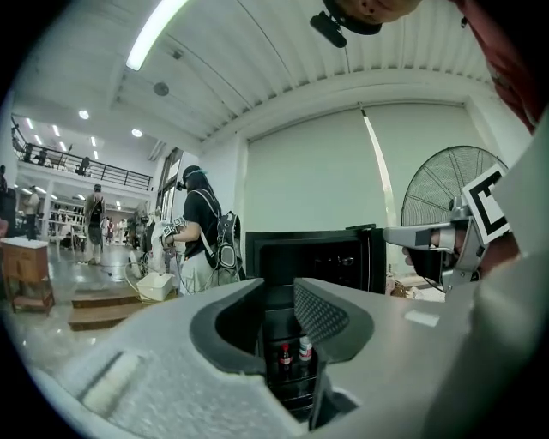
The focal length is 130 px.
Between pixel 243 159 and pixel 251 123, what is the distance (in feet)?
1.94

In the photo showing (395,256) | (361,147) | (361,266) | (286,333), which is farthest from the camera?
(361,147)

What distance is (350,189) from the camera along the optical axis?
4.088 feet

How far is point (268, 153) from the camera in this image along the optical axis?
1.79m

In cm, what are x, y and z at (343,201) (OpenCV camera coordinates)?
(70.4, -14.9, 126.8)

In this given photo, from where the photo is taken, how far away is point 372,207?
1127mm

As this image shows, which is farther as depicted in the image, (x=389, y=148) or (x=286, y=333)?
(x=389, y=148)

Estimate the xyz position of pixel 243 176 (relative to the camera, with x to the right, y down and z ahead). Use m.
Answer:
(-0.489, -0.591, 1.842)

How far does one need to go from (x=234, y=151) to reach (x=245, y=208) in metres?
0.92

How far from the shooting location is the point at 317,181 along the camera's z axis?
4.654 ft

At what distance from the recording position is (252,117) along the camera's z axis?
5.539 ft

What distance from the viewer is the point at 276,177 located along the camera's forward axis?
1671 millimetres

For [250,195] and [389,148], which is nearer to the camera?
[389,148]

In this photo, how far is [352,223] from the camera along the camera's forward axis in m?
1.21

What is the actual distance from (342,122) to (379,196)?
1.06 m

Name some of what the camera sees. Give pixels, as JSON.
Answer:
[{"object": "shelf", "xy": [293, 377]}, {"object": "backpack", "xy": [227, 243]}, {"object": "fan", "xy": [455, 193]}]

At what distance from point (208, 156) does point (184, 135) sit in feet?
2.28

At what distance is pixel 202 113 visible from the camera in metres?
1.63
